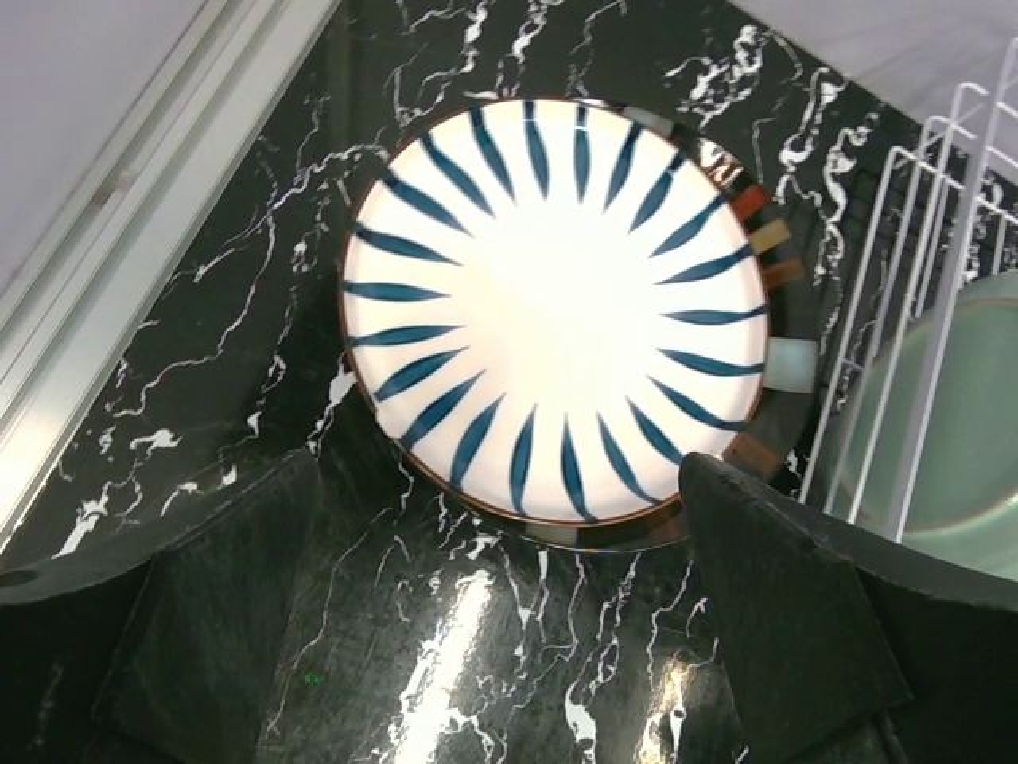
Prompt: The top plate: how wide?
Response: roughly 200 mm

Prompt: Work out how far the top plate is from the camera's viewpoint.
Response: roughly 292 mm

